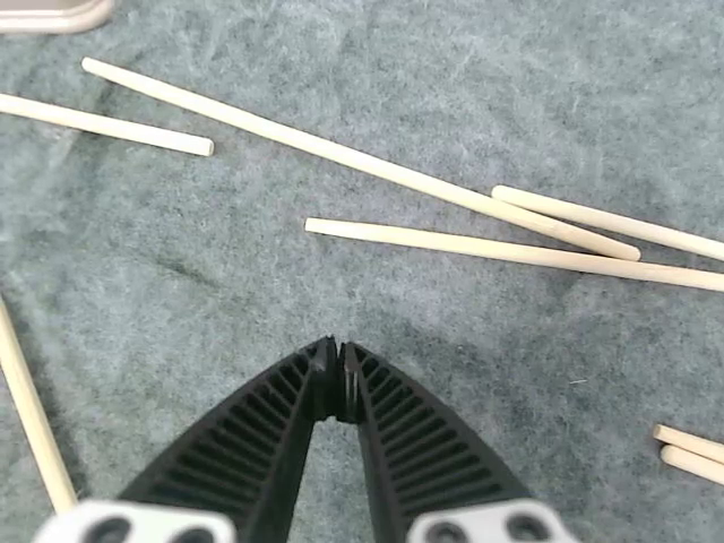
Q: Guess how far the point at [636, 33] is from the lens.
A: Its depth is about 191 mm.
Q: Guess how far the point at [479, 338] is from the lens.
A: Its depth is about 159 mm.
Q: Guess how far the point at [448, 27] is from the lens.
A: Its depth is about 189 mm.
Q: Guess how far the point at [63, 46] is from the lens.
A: Its depth is about 183 mm.
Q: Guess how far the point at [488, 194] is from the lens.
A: Its depth is about 172 mm.
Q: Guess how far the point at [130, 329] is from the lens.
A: Its depth is about 157 mm.
